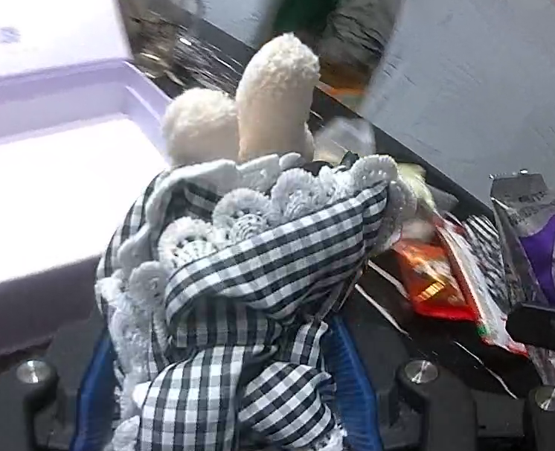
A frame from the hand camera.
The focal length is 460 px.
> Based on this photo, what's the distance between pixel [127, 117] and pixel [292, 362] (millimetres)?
383 mm
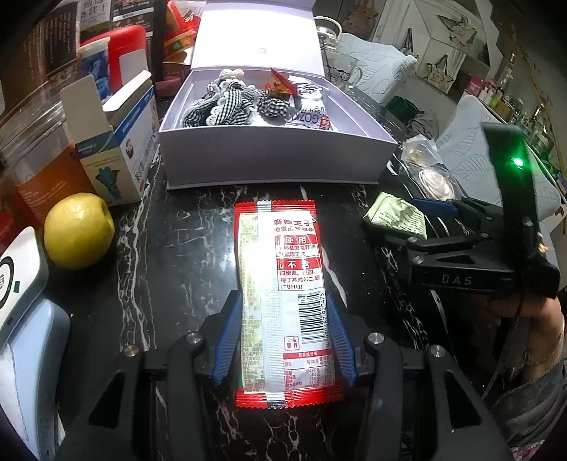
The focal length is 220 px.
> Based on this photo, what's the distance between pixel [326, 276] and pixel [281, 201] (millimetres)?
64 mm
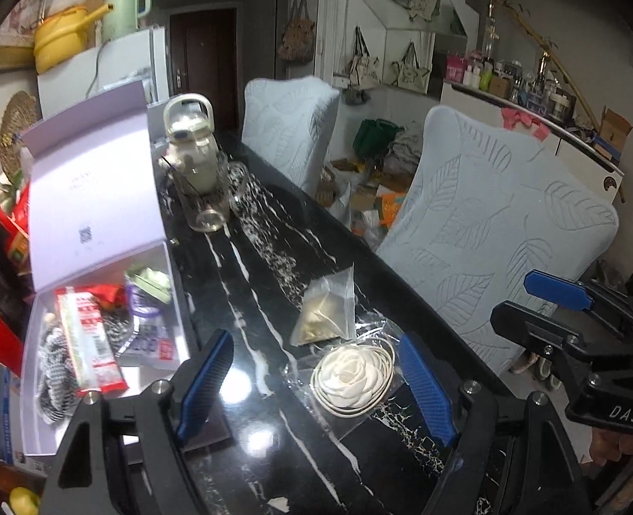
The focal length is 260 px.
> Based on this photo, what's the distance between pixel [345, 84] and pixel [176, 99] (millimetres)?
1703 mm
